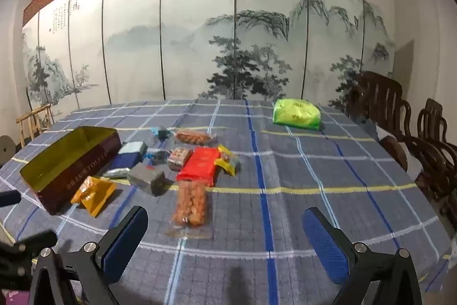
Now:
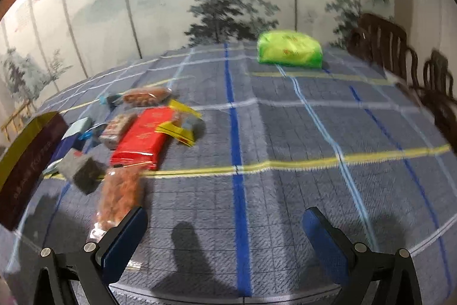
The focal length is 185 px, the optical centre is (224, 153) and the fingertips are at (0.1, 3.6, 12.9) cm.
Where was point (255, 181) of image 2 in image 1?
[273, 197]
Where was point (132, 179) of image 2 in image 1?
[202, 190]
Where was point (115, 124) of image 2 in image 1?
[178, 153]
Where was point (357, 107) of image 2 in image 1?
[339, 159]
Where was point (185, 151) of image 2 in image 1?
[230, 178]
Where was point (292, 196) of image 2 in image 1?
[293, 206]
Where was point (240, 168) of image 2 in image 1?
[264, 190]
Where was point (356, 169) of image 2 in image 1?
[331, 195]
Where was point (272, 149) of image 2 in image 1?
[282, 182]
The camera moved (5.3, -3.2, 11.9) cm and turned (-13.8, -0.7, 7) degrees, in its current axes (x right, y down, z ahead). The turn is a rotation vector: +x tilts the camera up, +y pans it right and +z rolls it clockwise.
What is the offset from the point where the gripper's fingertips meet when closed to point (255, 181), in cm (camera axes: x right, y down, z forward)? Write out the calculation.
Match in image 1: (273, 197)
Lens distortion: small
With the camera's turn undone = (273, 197) rotated by (13.8, 0.7, -7) degrees = (276, 146)
Shift in y = 146 − 181 = -35 px
Pixels from centre = 146 − 153 = -7 px
Depth = (focal length × move down − pixels from centre × move ahead) ÷ shift = (185 × (-3.2) − (-7) × 11.9) ÷ (-35) = (-592 − (-83.3)) ÷ (-35) = -508.7 ÷ (-35) = 14.5 cm
Right of the camera = (x − centre x) × depth ÷ focal length = (255 − 224) × 14.5 ÷ 185 = 2.4 cm
Down from the camera = (y − centre y) × depth ÷ focal length = (181 − 153) × 14.5 ÷ 185 = 2.2 cm
From the fingertips = (right, down, depth) − fingertips = (2.4, 2.2, 14.5) − (0.1, 3.6, 12.9) = (2.3, -1.4, 1.6) cm
Between the fingers? no
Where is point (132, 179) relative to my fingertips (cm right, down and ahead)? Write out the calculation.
Match in image 1: (202, 190)
Lens distortion: too large to triangulate
Depth by eye ≈ 14.7 cm
Right of the camera ≈ -8.0 cm
Down from the camera ≈ 2.2 cm
From the fingertips = (right, down, depth) − fingertips = (-8.0, 2.2, 14.7) − (0.1, 3.6, 12.9) = (-8.1, -1.4, 1.8) cm
Between the fingers? no
